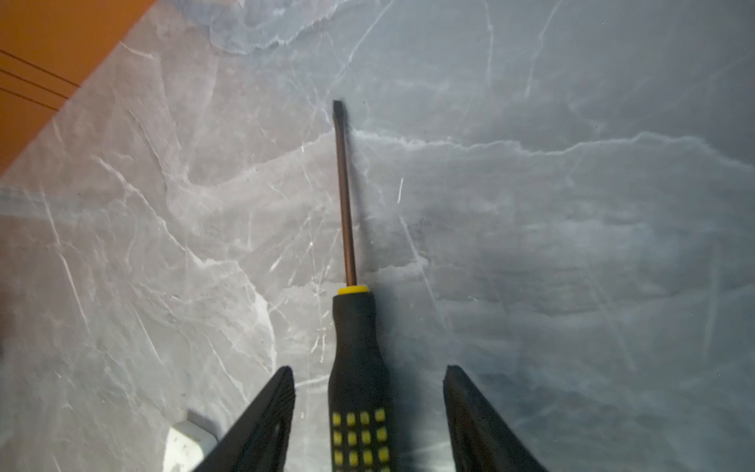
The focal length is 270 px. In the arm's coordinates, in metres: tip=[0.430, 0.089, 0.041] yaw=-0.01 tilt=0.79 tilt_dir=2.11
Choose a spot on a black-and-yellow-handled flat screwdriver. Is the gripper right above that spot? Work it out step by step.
Black-and-yellow-handled flat screwdriver: pixel (355, 347)
Spot straight below the gripper: (379, 370)
Gap right in the image ≈ -0.010 m
Gap up in the image ≈ 0.008 m
Image right, in the arm's axes = (cos(yaw), sin(yaw)) = (cos(-0.01), sin(-0.01)) = (1.000, -0.010)
Image up, in the arm's axes = (-sin(yaw), cos(yaw)) = (0.010, 1.000)
Move = gap right × image right + gap up × image up = -0.010 × (1.000, -0.010) + 0.008 × (0.010, 1.000) = (-0.010, 0.008) m
New position = tip + move = (0.430, 0.089) + (-0.010, 0.008) = (0.420, 0.097) m
Length of the move = √((-0.010)² + 0.008²) = 0.013 m
Lined up (within 0.02 m)? 0.013 < 0.02, so yes
